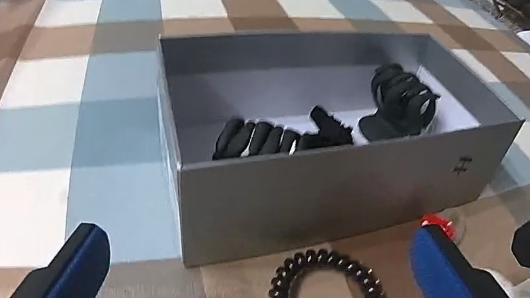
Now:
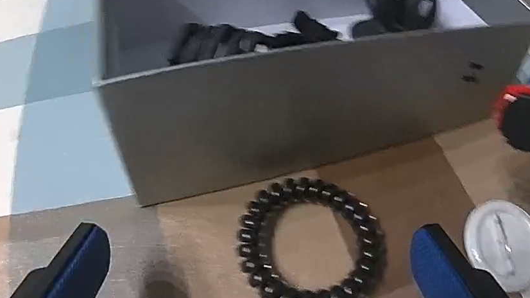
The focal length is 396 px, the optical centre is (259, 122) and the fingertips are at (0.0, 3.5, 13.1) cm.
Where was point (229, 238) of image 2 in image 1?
[262, 295]
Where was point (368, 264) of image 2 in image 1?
out of view
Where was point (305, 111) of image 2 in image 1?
[325, 198]
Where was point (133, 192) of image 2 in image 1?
[180, 255]
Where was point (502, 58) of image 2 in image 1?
[489, 152]
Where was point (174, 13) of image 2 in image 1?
[212, 101]
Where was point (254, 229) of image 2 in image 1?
[282, 289]
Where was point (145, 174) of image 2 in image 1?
[193, 242]
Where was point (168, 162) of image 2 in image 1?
[214, 234]
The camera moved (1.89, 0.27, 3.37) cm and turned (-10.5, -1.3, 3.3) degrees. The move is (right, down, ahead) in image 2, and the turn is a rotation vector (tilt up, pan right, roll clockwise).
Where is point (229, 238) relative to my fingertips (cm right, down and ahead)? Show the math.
Match in image 1: (262, 295)
Lens distortion: large, but it mostly cancels out here
With the camera's turn undone = (262, 295) rotated by (10.5, 1.3, -3.3) degrees = (278, 214)
Disparity in x = 278 - 229 = 49 px
Pixels from centre = 278 - 259 = 19 px
Depth = (focal length * move right - pixels from centre * move ahead) / disparity = (396 * 1.89 - 19 * 3.37) / 49 = (748.44 - 64.03) / 49 = 684.41 / 49 = 14.0 cm
Right of the camera = (x - centre x) * depth / focal length = (229 - 259) * 14.0 / 396 = -1.1 cm
Down from the camera = (y - centre y) * depth / focal length = (238 - 122) * 14.0 / 396 = 4.1 cm
From the fingertips = (right, down, depth) - fingertips = (-1.1, 4.1, 14.0) - (0.0, 3.5, 13.1) = (-1.1, 0.6, 0.9) cm
Is that point where the fingertips would close? maybe
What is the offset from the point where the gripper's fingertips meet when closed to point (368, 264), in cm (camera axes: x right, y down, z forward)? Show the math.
Match in image 1: out of view, so can't triangulate
Depth ≈ 12.8 cm
Right of the camera ≈ 3.8 cm
Down from the camera ≈ 4.9 cm
From the fingertips = (right, down, depth) - fingertips = (3.8, 4.9, 12.8) - (0.0, 3.5, 13.1) = (3.8, 1.4, -0.3) cm
Is that point where the fingertips would close? maybe
